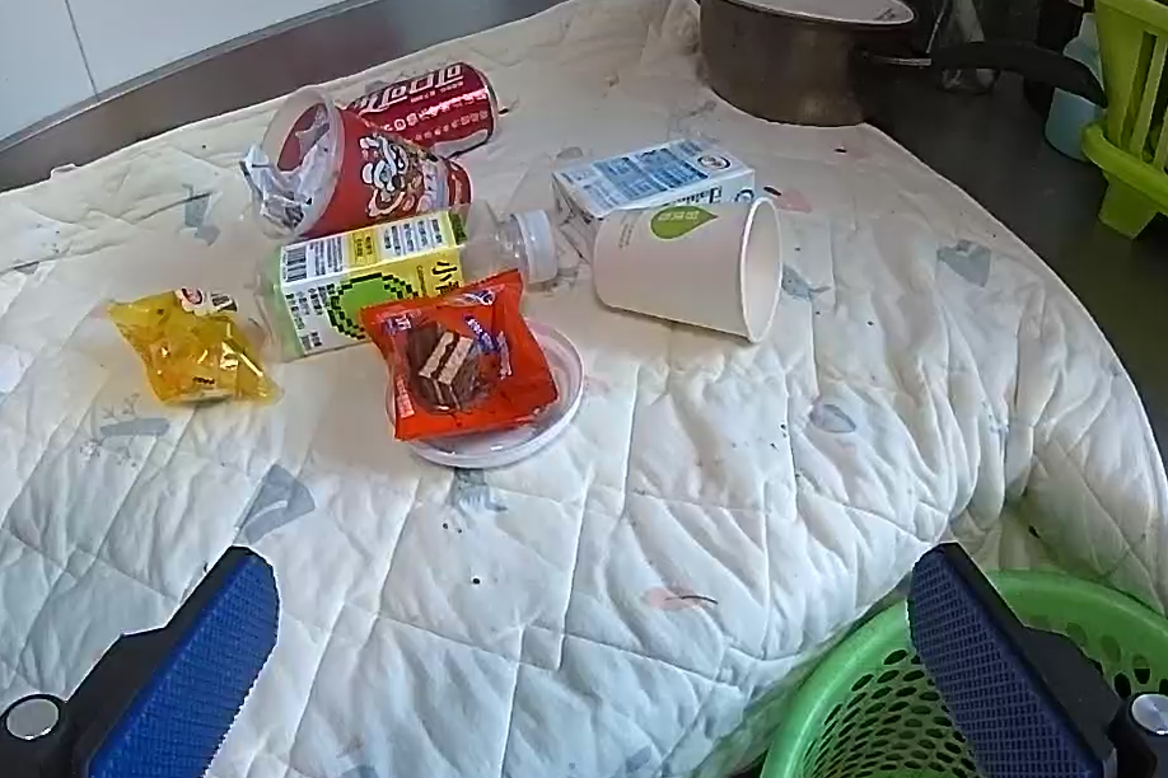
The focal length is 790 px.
Tell me if the orange-red snack wrapper at <465, 360> would slide into a 4 centimetres opening without touching the sides.
A. Yes
B. No
B
What is the true 3D distance from the yellow wrapper at <196, 348> to the red can at <444, 108>?
A. 6.3 centimetres
B. 12.8 centimetres
C. 52.9 centimetres
D. 26.0 centimetres
D
